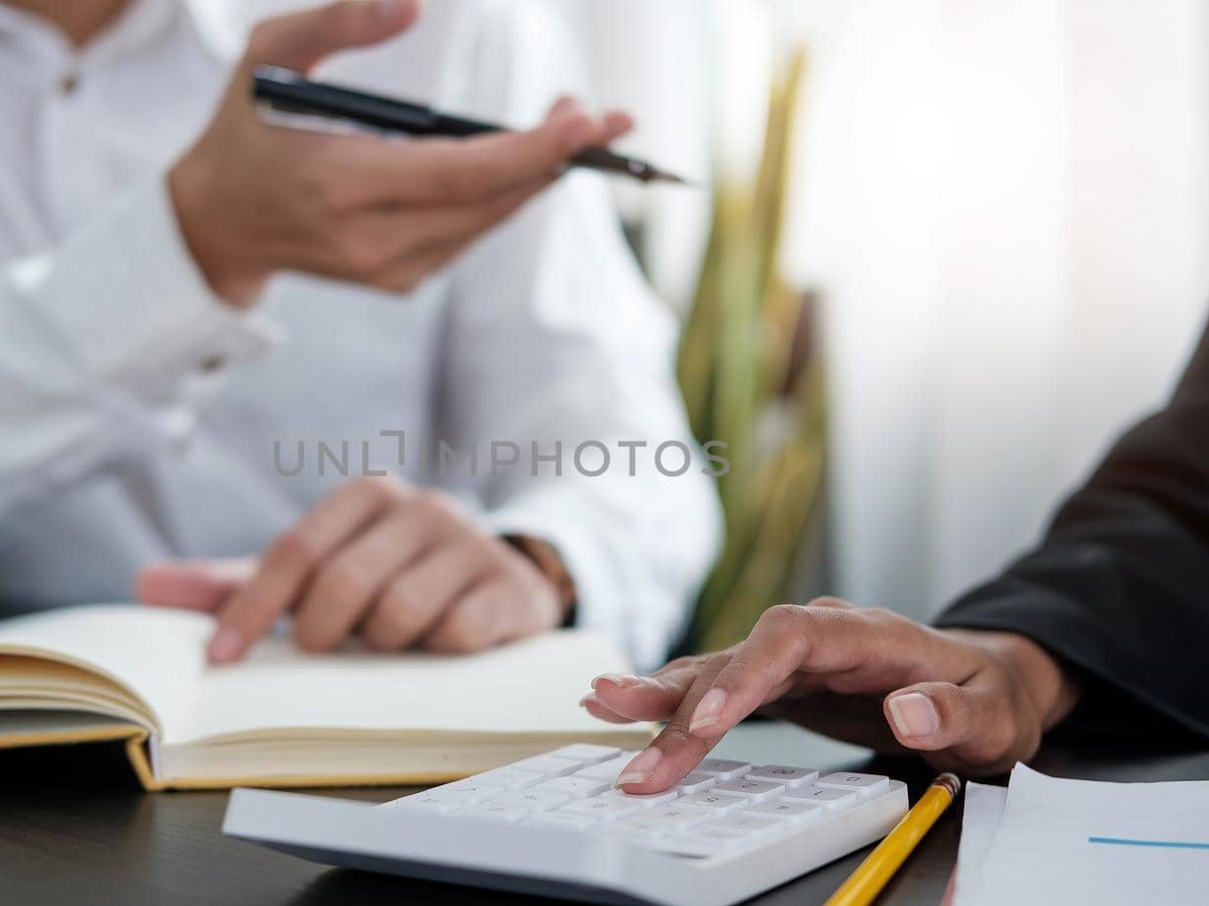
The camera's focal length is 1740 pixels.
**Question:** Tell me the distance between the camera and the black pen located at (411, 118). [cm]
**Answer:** The z-distance from the camera to the black pen located at (411, 118) is 53.0 cm.

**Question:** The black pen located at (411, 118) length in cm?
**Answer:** Measured end to end, the black pen located at (411, 118) is approximately 13.0 cm.

